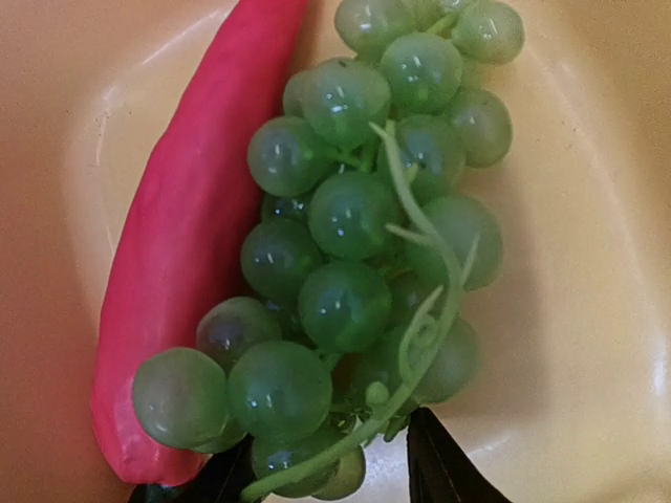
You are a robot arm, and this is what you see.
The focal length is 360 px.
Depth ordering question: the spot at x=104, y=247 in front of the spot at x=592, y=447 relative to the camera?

nope

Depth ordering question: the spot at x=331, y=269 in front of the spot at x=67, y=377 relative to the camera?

yep

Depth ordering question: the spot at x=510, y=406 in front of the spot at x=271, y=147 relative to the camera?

nope

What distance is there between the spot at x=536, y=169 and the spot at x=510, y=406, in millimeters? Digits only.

72

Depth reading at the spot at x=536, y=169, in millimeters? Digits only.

90

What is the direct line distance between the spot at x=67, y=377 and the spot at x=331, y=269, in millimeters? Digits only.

99

